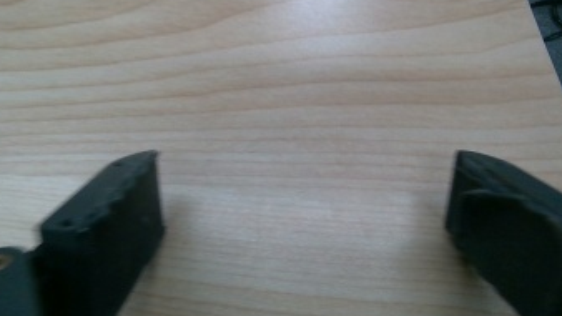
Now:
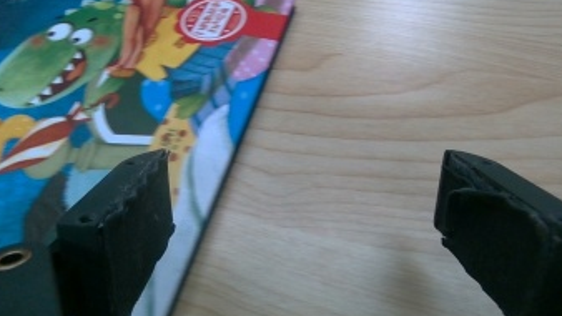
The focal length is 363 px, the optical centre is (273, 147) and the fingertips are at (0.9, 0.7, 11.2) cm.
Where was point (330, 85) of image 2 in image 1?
[30, 18]
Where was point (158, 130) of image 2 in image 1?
out of view
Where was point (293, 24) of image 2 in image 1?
out of view
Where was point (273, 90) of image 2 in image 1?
out of view
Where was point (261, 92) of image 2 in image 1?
out of view
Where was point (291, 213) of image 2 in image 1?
out of view
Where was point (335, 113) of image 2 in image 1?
[26, 46]
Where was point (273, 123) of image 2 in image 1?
out of view
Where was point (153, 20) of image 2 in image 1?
out of view
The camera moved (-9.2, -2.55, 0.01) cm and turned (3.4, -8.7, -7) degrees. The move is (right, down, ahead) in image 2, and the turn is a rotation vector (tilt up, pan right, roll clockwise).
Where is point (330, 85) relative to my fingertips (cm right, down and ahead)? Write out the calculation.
In image 1: (30, 18)
Lens distortion: small
With the camera's turn undone = (30, 18) rotated by (-3.4, 8.7, 7) degrees = (121, 28)
Disparity in x = 121 - 330 = -209 px
Pixels from centre = 121 - 273 = -152 px
Depth = (focal length × move right - pixels from centre × move ahead) / disparity = (363 × (-9.2) - (-152) × 0.01) / (-209) = (-3339.6 - (-1.52)) / (-209) = -3338.08 / (-209) = 16.0 cm
Right of the camera = (x - centre x) × depth / focal length = (330 - 273) × 16.0 / 363 = 2.5 cm
Down from the camera = (y - centre y) × depth / focal length = (85 - 147) × 16.0 / 363 = -2.7 cm
Offset = (right, down, depth) - fingertips = (2.5, -2.7, 16.0) - (0.9, 0.7, 11.2) = (1.6, -3.4, 4.8) cm
Between the fingers? no
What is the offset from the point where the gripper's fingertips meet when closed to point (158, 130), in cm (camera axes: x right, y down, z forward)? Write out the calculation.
In image 1: out of view, so can't triangulate
Estimated depth ≈ 14.2 cm
Right of the camera = (x - centre x) × depth / focal length = (158 - 273) × 14.2 / 363 = -4.5 cm
Down from the camera = (y - centre y) × depth / focal length = (130 - 147) × 14.2 / 363 = -0.7 cm
Offset = (right, down, depth) - fingertips = (-4.5, -0.7, 14.2) - (0.9, 0.7, 11.2) = (-5.4, -1.4, 3.0) cm
Between the fingers? no
